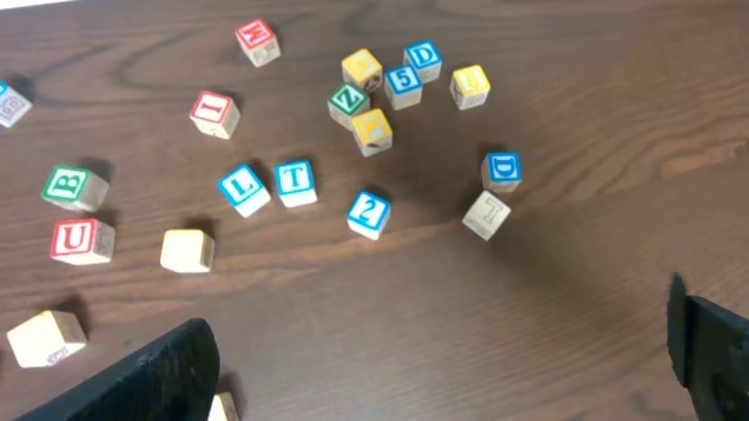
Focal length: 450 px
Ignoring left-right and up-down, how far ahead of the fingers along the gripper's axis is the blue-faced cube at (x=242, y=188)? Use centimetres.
28.0
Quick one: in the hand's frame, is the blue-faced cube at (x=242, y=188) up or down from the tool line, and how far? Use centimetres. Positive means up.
-9.2
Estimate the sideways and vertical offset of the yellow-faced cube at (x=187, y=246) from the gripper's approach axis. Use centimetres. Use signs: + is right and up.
[-20.4, -12.5]
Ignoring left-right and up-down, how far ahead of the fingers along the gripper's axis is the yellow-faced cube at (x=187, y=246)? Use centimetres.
23.9
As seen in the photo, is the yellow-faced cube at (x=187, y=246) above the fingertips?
yes
